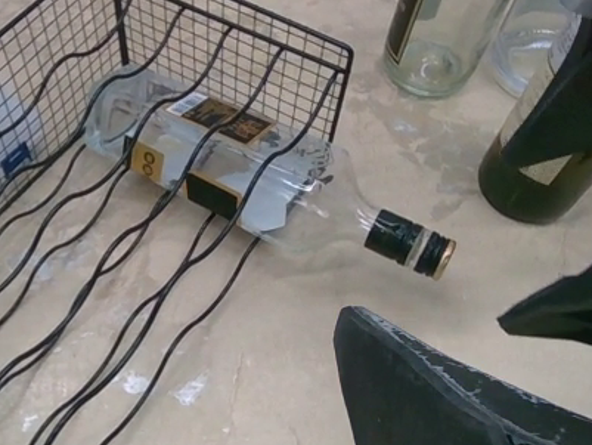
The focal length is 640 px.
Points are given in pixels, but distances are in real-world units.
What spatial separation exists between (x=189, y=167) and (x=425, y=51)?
0.791ft

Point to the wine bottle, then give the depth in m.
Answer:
(229,166), 0.434 m

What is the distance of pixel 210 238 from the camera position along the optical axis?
48.7cm

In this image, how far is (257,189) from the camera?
437 millimetres

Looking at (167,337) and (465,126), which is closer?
(167,337)

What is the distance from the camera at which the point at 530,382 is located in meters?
0.47

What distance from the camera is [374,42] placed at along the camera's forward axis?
2.087 ft

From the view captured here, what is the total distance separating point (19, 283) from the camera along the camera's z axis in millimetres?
441

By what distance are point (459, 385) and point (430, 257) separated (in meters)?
0.33

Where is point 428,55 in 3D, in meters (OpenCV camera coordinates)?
(0.109, -0.142, 0.566)

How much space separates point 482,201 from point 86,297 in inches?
12.63

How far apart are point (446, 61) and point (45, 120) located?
34.9 cm

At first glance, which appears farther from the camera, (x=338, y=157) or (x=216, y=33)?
(x=216, y=33)

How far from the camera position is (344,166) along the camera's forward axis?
456mm

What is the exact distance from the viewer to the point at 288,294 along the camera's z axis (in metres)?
0.47

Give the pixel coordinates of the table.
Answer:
(282, 414)

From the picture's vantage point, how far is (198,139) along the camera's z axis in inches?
17.18

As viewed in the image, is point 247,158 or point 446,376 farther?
point 247,158

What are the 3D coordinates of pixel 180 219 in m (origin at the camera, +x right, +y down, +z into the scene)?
(-0.091, -0.002, 0.492)
